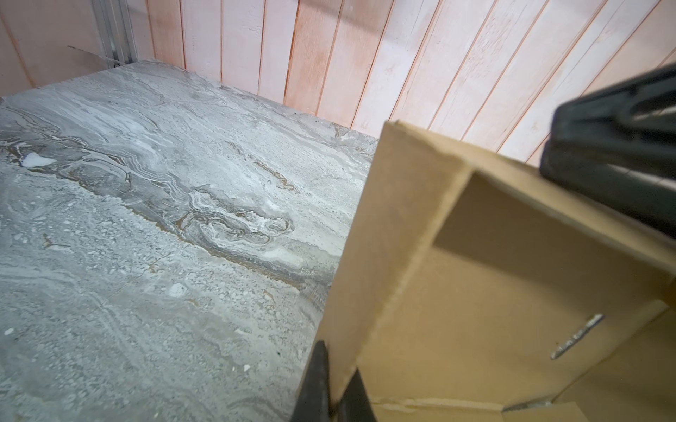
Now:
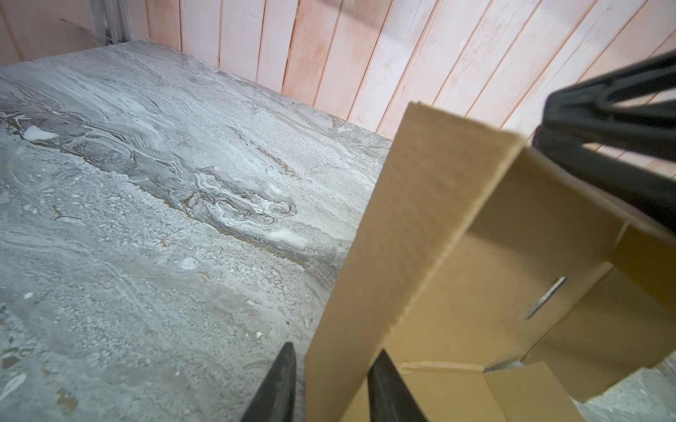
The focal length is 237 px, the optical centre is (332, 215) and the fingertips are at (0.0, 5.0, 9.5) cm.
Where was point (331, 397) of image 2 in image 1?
out of view
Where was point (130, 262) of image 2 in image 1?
[115, 291]
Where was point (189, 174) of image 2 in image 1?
[183, 193]
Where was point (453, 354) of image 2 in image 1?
[463, 388]
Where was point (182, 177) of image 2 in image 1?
[176, 197]
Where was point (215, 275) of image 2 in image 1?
[204, 301]
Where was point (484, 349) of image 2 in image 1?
[502, 388]
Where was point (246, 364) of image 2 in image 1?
[231, 402]
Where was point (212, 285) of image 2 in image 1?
[200, 313]
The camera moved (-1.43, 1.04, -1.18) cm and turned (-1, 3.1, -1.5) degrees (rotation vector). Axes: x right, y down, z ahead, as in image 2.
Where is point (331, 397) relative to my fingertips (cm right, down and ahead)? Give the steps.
Same point in image 1: out of view, so can't triangulate
Estimated depth: about 10.2 cm
Right of the camera: about 0.0 cm
Down from the camera: about 7.4 cm
Offset = (right, down, depth) - fingertips = (0.0, 7.4, 10.2) - (0.0, 5.0, 9.5) = (0.0, 2.4, 0.7) cm
Between the fingers? no
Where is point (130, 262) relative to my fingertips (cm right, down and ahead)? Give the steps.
Same point in image 1: (115, 291)
Lens distortion: small
Without the rotation = (115, 291) rotated by (1, -3.1, 1.5) degrees = (89, 284)
Parallax in x = 89 - 130 = -41 px
Pixels from centre = 89 - 332 = -243 px
Depth = (focal length * move right - pixels from centre * move ahead) / parallax = (237 * (-1.43) - (-243) * (-1.18)) / (-41) = (-338.91 - 286.74) / (-41) = -625.65 / (-41) = 15.3 cm
Right of the camera = (x - centre x) * depth / focal length = (130 - 332) * 15.3 / 237 = -13.0 cm
Down from the camera = (y - centre y) * depth / focal length = (262 - 215) * 15.3 / 237 = 3.0 cm
Offset = (right, down, depth) - fingertips = (-13.0, 3.0, 15.3) - (0.0, 5.0, 9.5) = (-13.0, -2.0, 5.8) cm
Between the fingers? no
